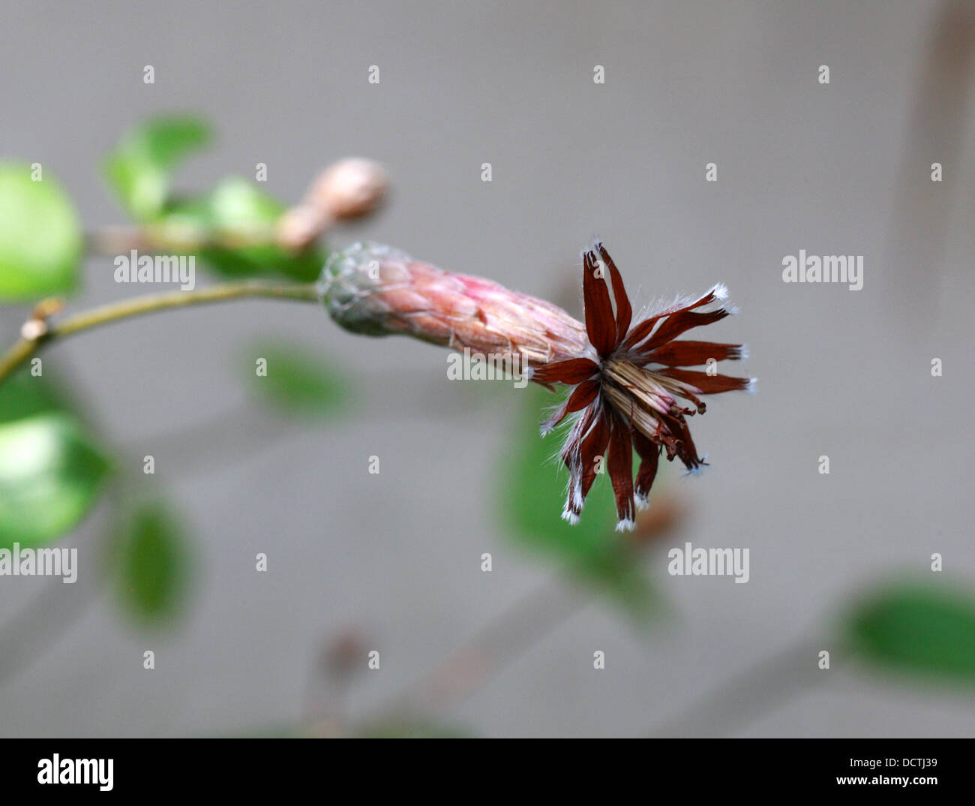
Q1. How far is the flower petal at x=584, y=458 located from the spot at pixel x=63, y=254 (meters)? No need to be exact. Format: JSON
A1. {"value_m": 0.06}

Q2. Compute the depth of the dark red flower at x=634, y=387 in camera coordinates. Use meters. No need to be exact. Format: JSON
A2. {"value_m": 0.11}

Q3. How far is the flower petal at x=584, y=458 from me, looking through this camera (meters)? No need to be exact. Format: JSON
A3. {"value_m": 0.11}

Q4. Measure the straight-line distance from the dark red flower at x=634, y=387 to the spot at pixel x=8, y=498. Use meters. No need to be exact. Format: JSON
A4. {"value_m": 0.06}

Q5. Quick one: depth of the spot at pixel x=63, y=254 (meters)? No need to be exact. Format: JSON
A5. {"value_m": 0.13}

